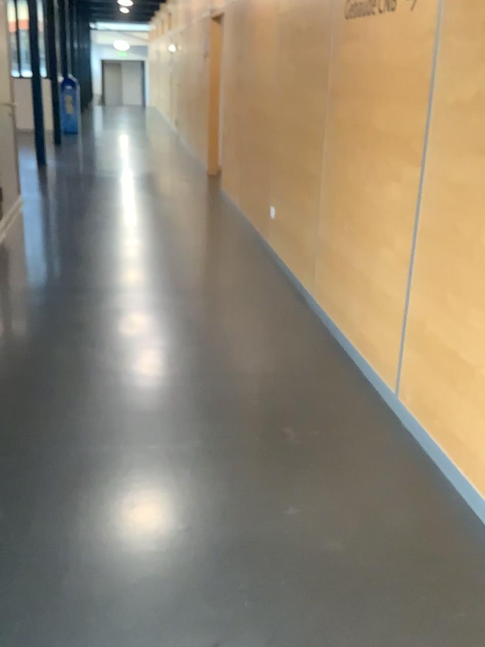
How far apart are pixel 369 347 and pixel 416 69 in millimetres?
1358

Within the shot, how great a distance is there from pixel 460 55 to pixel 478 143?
362 mm

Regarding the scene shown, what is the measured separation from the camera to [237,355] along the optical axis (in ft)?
13.6

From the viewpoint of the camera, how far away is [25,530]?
250 centimetres

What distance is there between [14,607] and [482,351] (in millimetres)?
1660

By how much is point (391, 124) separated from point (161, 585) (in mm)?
2248

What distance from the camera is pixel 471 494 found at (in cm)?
272

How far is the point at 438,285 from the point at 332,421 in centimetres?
79

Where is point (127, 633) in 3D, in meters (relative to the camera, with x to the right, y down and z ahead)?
(-0.31, 0.83, 2.06)

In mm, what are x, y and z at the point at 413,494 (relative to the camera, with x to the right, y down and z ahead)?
(618, 618, 2834)

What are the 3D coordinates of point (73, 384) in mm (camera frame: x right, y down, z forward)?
(-795, 286, 3665)

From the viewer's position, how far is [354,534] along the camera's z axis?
2563 mm

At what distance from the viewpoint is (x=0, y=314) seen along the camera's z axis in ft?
15.2

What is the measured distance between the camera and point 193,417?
339cm

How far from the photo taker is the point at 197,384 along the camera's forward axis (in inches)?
147

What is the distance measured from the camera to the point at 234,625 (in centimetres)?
210

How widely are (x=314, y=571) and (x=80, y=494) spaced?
2.91ft

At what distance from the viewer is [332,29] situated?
4.91 metres
